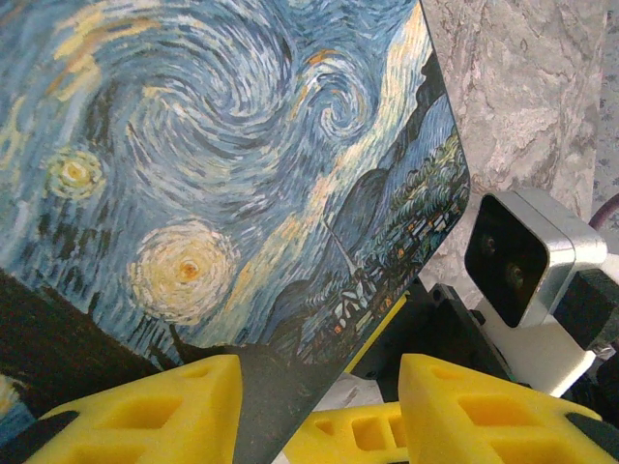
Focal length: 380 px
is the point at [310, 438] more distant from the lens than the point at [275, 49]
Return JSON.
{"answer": true}
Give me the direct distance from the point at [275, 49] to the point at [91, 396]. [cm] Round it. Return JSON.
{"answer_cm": 8}
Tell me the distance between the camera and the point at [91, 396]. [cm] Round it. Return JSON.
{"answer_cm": 7}
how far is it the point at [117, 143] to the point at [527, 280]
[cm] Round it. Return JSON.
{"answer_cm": 13}
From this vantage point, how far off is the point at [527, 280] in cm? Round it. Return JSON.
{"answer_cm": 13}
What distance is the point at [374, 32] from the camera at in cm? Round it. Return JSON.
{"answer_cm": 11}
